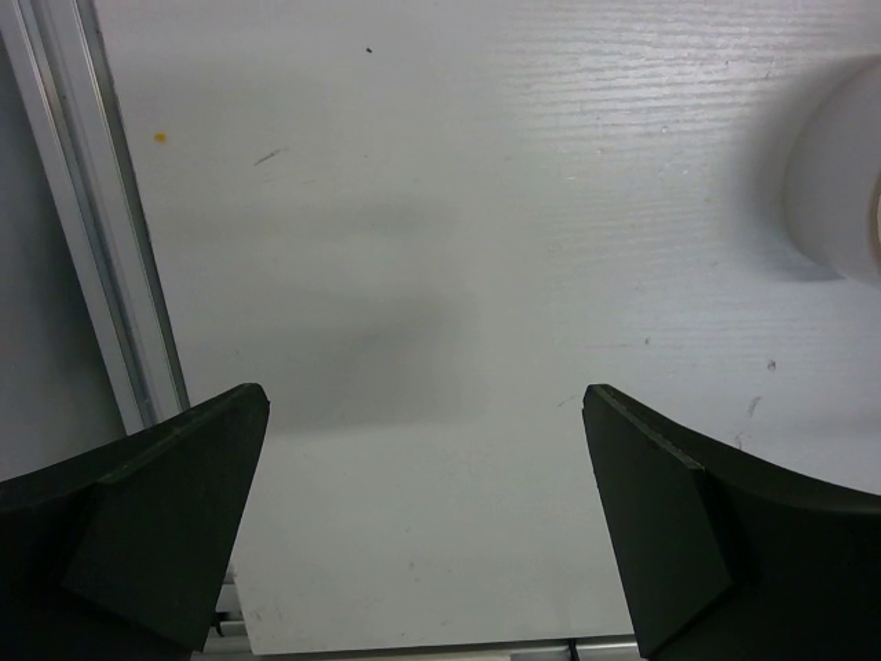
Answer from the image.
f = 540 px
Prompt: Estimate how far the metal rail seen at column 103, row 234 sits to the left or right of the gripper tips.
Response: Roughly 13 cm left.

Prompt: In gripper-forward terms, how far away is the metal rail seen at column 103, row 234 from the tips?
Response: Estimated 9 cm.

